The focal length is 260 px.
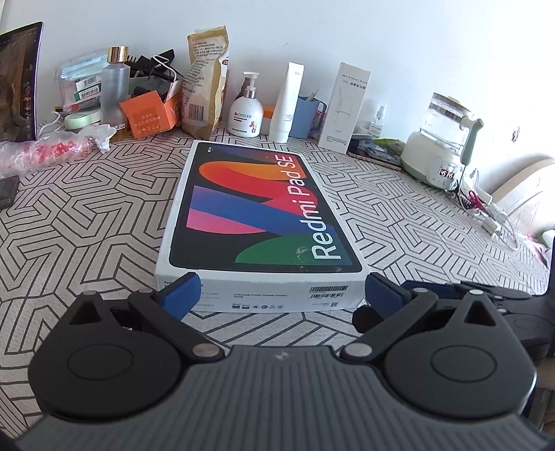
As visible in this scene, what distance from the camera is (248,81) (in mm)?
509

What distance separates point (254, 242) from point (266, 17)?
58.7 centimetres

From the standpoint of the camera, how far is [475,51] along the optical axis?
1.815 feet

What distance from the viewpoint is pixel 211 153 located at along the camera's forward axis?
1.115 ft

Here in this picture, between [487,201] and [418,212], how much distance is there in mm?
442

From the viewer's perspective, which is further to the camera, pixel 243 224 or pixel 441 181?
pixel 441 181

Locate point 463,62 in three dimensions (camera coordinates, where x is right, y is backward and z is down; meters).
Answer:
(0.601, -0.582, -0.499)

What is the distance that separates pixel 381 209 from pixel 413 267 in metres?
0.136

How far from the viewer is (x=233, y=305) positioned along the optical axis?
0.191 metres

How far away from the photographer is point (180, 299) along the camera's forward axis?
10.9 centimetres

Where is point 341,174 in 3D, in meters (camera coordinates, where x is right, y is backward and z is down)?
(0.119, -0.496, -0.078)

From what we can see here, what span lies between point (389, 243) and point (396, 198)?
174 millimetres

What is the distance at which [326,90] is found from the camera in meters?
0.630

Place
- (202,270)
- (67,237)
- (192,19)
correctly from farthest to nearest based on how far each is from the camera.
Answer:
(192,19) → (67,237) → (202,270)

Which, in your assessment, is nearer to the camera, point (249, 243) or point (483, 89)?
point (249, 243)

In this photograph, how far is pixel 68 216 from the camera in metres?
0.227

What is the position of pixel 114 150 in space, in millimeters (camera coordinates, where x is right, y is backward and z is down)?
(-294, -378, -112)

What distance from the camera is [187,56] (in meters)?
0.531

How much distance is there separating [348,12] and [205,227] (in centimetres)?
65.7

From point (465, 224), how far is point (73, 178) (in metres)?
0.734

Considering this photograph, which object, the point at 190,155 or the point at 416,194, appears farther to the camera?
the point at 416,194

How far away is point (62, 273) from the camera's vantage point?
0.168 m

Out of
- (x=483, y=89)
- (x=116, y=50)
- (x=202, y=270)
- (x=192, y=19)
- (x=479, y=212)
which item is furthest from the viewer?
(x=483, y=89)
